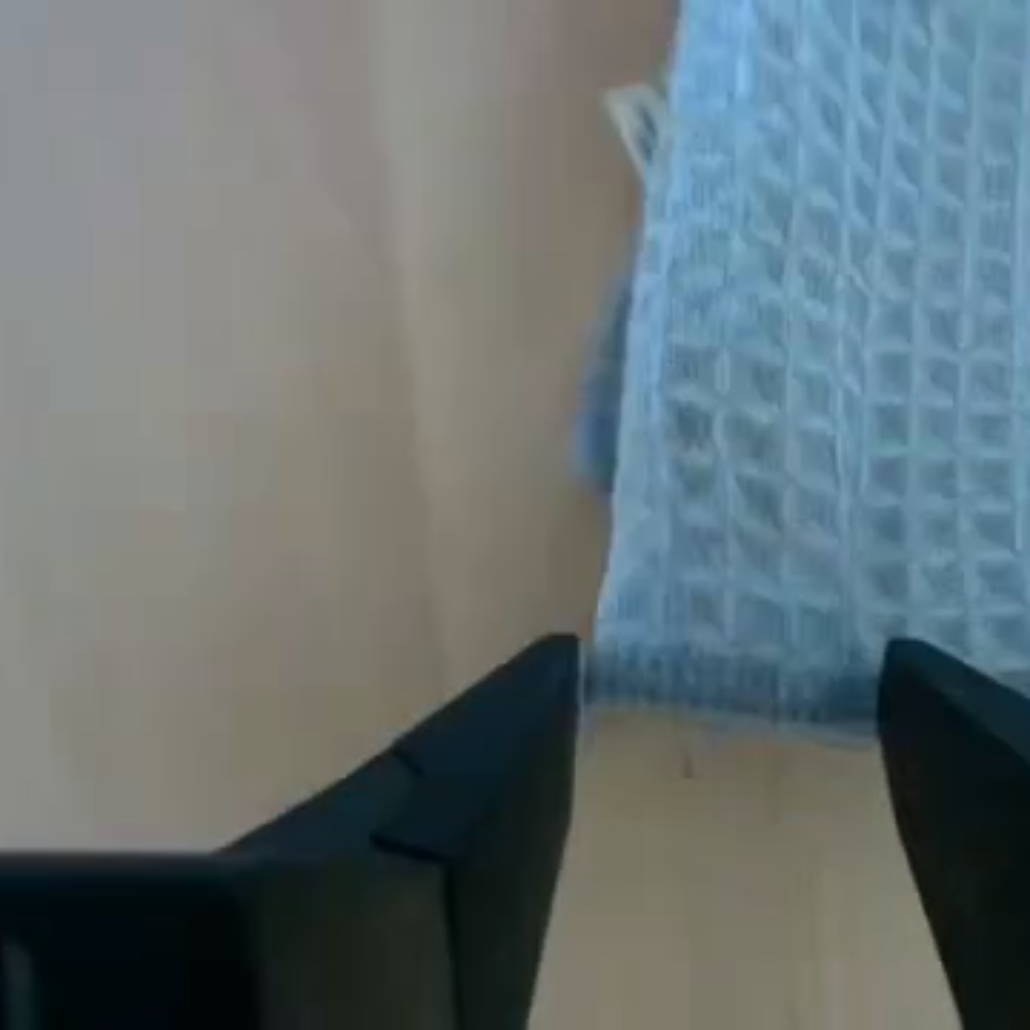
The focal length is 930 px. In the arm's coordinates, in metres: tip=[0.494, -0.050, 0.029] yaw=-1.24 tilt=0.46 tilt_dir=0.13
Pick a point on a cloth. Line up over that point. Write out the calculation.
Cloth: at (959, 347)
Spot straight below the gripper: (738, 685)
Gap right in the picture ≈ 0.030 m
Gap up in the picture ≈ 0.044 m
Picture right, in the arm's axes = (cos(yaw), sin(yaw)) = (cos(-1.24), sin(-1.24)) = (0.325, -0.946)
Picture up, in the arm's axes = (-sin(yaw), cos(yaw)) = (0.946, 0.325)
Move = gap right · picture right + gap up · picture up = 0.030 · (0.325, -0.946) + 0.044 · (0.946, 0.325) = (0.051, -0.014) m
Target = tip + move = (0.494, -0.050) + (0.051, -0.014) = (0.545, -0.064) m
Length of the move = √(0.051² + (-0.014)²) = 0.053 m
Lined up to begin with (within 0.02 m)? 0.053 ≥ 0.02, so no
